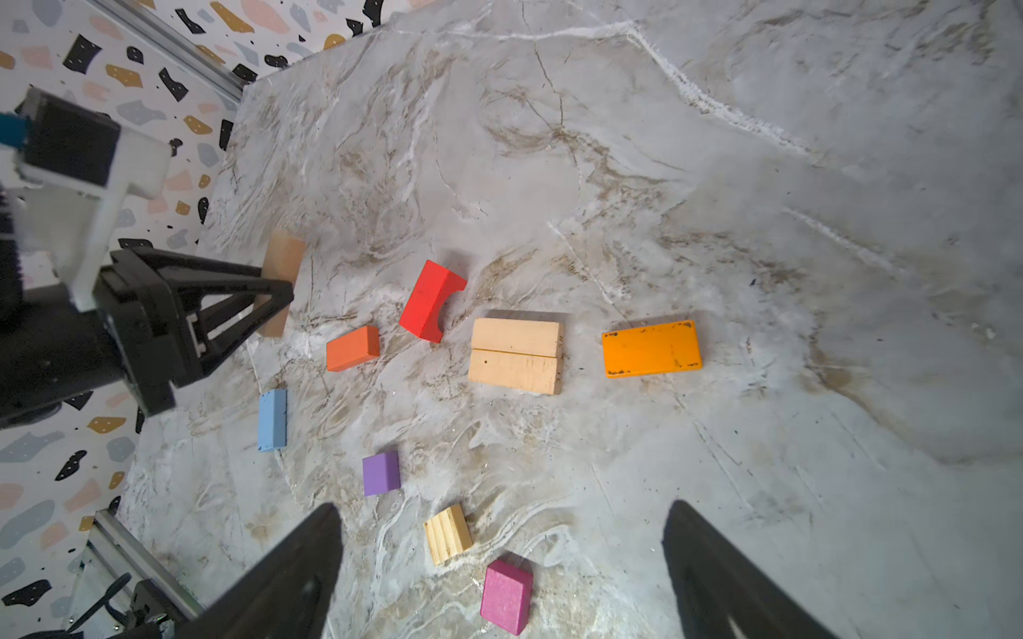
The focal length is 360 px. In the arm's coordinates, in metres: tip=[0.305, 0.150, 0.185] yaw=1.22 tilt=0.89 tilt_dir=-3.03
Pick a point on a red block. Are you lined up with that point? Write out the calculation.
Red block: pixel (438, 283)
Spot straight below the gripper: (623, 469)
Gap right in the picture: about -0.132 m
Gap up in the picture: about 0.137 m
Picture right, in the arm's axes = (cos(yaw), sin(yaw)) = (cos(1.22), sin(1.22)) = (0.344, 0.939)
Picture up, in the arm's axes = (-sin(yaw), cos(yaw)) = (-0.939, 0.344)
Move = gap right * picture right + gap up * picture up = -0.132 * (0.344, 0.939) + 0.137 * (-0.939, 0.344) = (-0.174, -0.077) m
New position = tip + move = (0.305, 0.150) + (-0.174, -0.077) = (0.131, 0.073) m
Length of the move = sqrt((-0.174)^2 + (-0.077)^2) = 0.190 m
Lined up (within 0.02 m)? 0.190 >= 0.02, so no
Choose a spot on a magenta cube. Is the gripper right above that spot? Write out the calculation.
Magenta cube: pixel (509, 582)
Spot straight below the gripper: (623, 469)
Gap right in the picture: about -0.078 m
Gap up in the picture: about -0.068 m
Picture right, in the arm's axes = (cos(yaw), sin(yaw)) = (cos(1.22), sin(1.22)) = (0.344, 0.939)
Picture up, in the arm's axes = (-sin(yaw), cos(yaw)) = (-0.939, 0.344)
Move = gap right * picture right + gap up * picture up = -0.078 * (0.344, 0.939) + (-0.068) * (-0.939, 0.344) = (0.037, -0.097) m
New position = tip + move = (0.305, 0.150) + (0.037, -0.097) = (0.342, 0.053) m
Length of the move = sqrt(0.037^2 + (-0.097)^2) = 0.104 m
Lined up (within 0.02 m)? 0.104 >= 0.02, so no
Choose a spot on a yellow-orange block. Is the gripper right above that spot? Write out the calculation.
Yellow-orange block: pixel (658, 349)
Spot straight below the gripper: (623, 469)
Gap right in the picture: about 0.032 m
Gap up in the picture: about 0.069 m
Picture right, in the arm's axes = (cos(yaw), sin(yaw)) = (cos(1.22), sin(1.22)) = (0.344, 0.939)
Picture up, in the arm's axes = (-sin(yaw), cos(yaw)) = (-0.939, 0.344)
Move = gap right * picture right + gap up * picture up = 0.032 * (0.344, 0.939) + 0.069 * (-0.939, 0.344) = (-0.054, 0.054) m
New position = tip + move = (0.305, 0.150) + (-0.054, 0.054) = (0.251, 0.204) m
Length of the move = sqrt((-0.054)^2 + 0.054^2) = 0.076 m
Lined up (within 0.02 m)? 0.076 >= 0.02, so no
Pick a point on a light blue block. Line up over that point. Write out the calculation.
Light blue block: pixel (275, 400)
Spot straight below the gripper: (623, 469)
Gap right in the picture: about -0.370 m
Gap up in the picture: about 0.057 m
Picture right, in the arm's axes = (cos(yaw), sin(yaw)) = (cos(1.22), sin(1.22)) = (0.344, 0.939)
Picture up, in the arm's axes = (-sin(yaw), cos(yaw)) = (-0.939, 0.344)
Move = gap right * picture right + gap up * picture up = -0.370 * (0.344, 0.939) + 0.057 * (-0.939, 0.344) = (-0.181, -0.328) m
New position = tip + move = (0.305, 0.150) + (-0.181, -0.328) = (0.124, -0.178) m
Length of the move = sqrt((-0.181)^2 + (-0.328)^2) = 0.375 m
Lined up already (within 0.02 m)? 0.375 >= 0.02, so no
